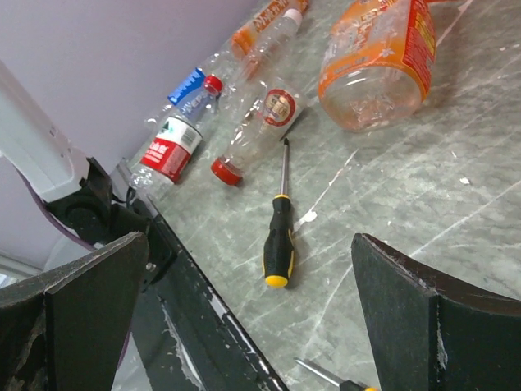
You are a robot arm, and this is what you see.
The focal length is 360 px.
> In a top-to-bottom list of what's in the photo, would the dark red cap near (224,170) be placed ahead of the bottle near (373,85)?
A. no B. yes
A.
> Measuring the gap starting at the bottle near (373,85) and ending at the gripper, which direction would the ruler point, from the camera's view, right or left?
A. left B. right
A.
> If this photo were rotated 90 degrees clockwise, would the bottle near (373,85) end up above or below the dark red cap near (224,170)?
A. below B. above
A.
